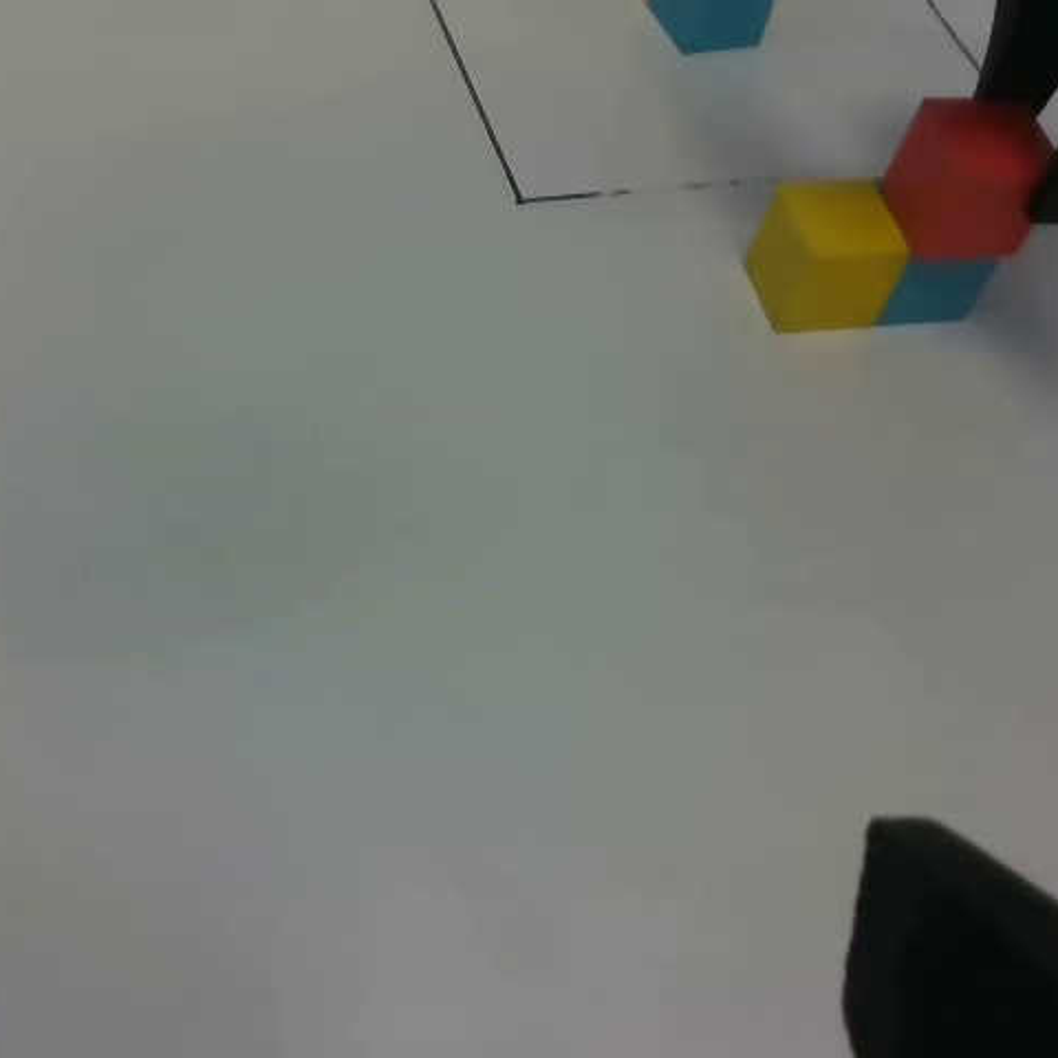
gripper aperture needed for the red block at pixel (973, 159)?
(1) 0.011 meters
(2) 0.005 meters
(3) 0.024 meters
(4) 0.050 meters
4
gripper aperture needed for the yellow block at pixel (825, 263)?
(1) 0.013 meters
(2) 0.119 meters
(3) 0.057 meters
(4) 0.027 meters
3
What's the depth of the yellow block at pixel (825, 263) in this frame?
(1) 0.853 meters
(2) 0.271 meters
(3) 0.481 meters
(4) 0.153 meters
3
